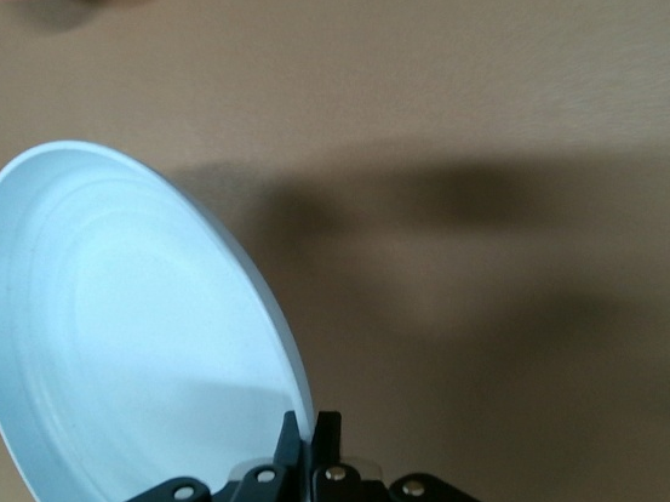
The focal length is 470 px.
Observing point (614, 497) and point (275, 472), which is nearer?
point (275, 472)

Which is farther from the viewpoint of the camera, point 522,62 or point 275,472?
point 522,62

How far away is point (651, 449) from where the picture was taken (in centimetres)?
18.9

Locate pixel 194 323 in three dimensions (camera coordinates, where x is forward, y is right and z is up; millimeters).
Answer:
(191, -57, -29)

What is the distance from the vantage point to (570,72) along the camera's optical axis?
0.18 m

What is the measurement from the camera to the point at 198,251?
181 millimetres

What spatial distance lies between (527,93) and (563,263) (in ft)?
0.23

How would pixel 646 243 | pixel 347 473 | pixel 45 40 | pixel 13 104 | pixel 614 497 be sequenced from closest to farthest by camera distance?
1. pixel 347 473
2. pixel 646 243
3. pixel 614 497
4. pixel 45 40
5. pixel 13 104

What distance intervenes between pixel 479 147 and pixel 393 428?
0.485 feet

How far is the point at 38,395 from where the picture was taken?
23.0 centimetres

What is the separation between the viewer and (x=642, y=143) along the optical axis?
0.17 metres

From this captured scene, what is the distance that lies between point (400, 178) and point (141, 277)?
12.2 centimetres

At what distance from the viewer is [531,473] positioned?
21.5cm

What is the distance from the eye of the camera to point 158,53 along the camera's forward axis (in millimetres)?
267

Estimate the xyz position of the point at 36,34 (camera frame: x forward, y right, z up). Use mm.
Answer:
(309, -193, 140)

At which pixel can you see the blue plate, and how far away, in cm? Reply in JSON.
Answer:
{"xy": [121, 351], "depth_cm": 21.3}

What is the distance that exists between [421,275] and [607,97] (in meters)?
0.10

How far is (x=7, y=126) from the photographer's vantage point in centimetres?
34.0
